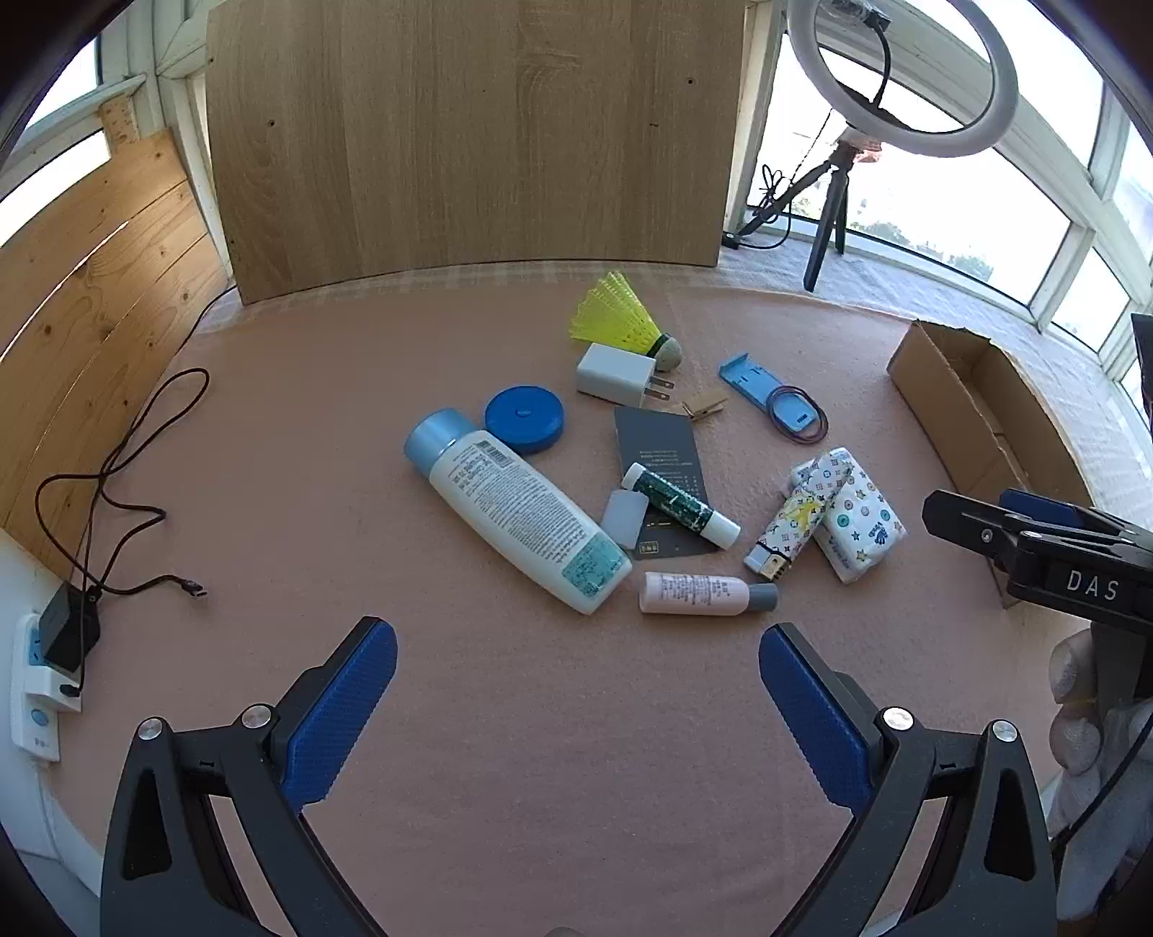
The white lotion bottle at (526,518) has a width of 4.5 cm.
Depth-wise, of the wooden board at (386,135) and the white lotion bottle at (526,518), the nearer is the white lotion bottle.
In this image, the depth of the blue round lid at (526,418) is roughly 26.8 cm.
